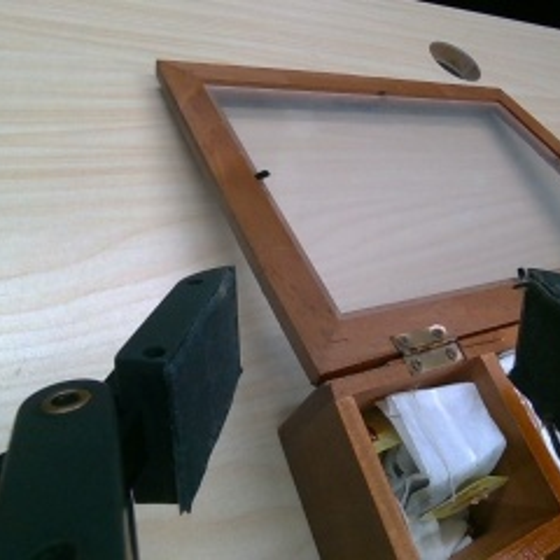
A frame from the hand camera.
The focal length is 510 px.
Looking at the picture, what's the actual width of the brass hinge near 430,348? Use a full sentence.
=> A grasp on the brass hinge near 430,348 requires a jaw opening of about 14 mm.
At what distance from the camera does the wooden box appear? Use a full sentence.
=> Relative to the camera, the wooden box sits at a depth of 297 mm.
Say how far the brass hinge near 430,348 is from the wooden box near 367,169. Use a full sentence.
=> The brass hinge near 430,348 and the wooden box near 367,169 sit about 151 mm from each other.
